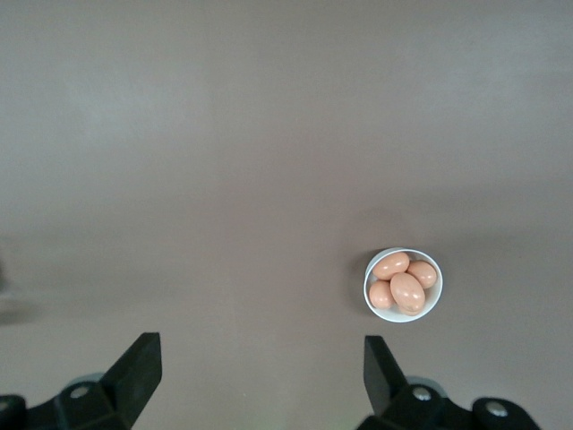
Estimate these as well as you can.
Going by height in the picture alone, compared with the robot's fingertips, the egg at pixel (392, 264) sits higher.
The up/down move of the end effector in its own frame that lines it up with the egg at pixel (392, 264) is 2.0 inches down.
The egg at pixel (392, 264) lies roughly 15.2 inches from the fingertips.
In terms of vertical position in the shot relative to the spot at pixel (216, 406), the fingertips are further up.
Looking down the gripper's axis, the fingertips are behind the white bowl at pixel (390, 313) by 13.8 inches.
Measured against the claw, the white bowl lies right.
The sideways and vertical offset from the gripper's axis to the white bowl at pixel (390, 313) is 6.7 inches right and 5.2 inches down.
